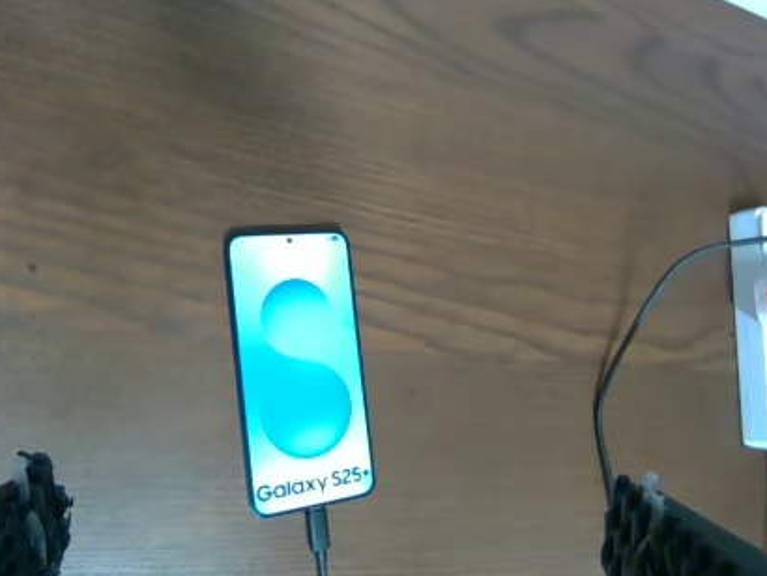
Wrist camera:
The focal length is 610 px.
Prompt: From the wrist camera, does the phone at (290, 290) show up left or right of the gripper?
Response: left

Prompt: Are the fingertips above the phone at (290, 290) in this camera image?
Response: no

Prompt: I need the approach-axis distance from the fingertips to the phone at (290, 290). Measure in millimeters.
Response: 244 millimeters

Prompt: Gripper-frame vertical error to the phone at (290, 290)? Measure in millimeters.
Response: down: 74 millimeters

